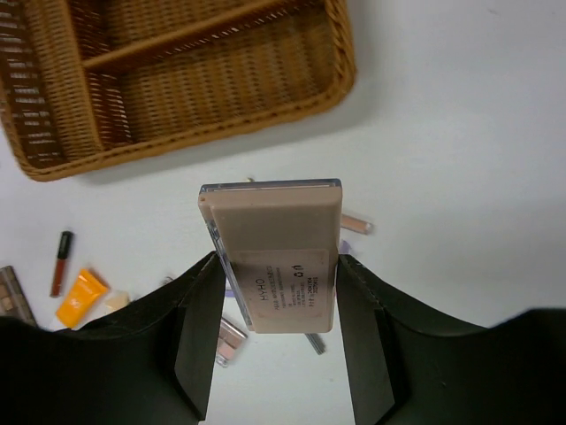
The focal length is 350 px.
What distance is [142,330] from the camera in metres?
0.067

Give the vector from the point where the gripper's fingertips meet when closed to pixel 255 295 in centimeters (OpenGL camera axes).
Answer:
(-1.1, -1.7, -0.6)

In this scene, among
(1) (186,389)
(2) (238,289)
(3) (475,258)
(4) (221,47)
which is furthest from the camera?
(4) (221,47)

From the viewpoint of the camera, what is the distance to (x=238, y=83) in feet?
1.212

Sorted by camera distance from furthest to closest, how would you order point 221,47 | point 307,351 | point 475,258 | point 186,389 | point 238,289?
point 307,351, point 221,47, point 475,258, point 238,289, point 186,389

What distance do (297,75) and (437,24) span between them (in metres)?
0.136

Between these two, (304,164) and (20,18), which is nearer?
(304,164)

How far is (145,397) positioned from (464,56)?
14.30 inches

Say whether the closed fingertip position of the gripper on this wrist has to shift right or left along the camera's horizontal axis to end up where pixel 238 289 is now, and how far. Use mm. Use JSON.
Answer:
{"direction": "left", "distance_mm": 18}

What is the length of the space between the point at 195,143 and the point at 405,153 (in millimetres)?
208

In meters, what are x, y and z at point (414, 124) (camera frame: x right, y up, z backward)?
(0.130, 0.084, -0.337)

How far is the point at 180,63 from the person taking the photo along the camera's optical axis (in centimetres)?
38.3

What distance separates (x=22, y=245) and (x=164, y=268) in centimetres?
23.9

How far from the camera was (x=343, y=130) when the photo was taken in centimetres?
35.6

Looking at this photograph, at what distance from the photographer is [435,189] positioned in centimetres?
34.2

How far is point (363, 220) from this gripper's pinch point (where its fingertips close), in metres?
0.233

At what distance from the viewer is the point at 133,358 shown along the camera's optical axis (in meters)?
0.056

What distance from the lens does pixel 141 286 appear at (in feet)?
1.508

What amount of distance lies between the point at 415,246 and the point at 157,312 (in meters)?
0.321

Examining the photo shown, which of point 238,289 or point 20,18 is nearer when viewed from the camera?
point 238,289

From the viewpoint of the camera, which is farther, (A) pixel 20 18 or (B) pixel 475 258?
(A) pixel 20 18

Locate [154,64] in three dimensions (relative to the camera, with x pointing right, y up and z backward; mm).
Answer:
(-142, 166, -391)

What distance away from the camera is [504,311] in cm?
34.4

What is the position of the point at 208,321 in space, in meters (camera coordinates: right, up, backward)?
(-0.022, -0.034, -0.107)

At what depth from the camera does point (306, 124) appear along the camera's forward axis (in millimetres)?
364

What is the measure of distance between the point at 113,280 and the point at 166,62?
290mm

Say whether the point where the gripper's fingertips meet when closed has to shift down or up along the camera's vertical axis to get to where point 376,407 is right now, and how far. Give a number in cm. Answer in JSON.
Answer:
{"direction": "down", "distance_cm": 2.3}
